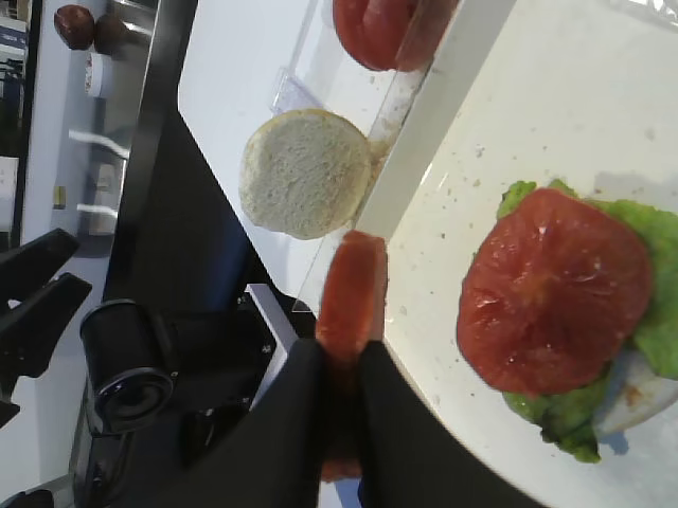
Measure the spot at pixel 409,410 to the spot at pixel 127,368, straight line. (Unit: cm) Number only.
39.8
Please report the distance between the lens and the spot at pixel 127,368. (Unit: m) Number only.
0.429
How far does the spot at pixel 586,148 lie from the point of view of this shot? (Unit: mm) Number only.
221
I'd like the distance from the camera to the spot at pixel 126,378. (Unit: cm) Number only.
42.4
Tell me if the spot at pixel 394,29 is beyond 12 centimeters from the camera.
yes
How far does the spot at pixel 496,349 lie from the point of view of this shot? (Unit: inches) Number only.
8.2
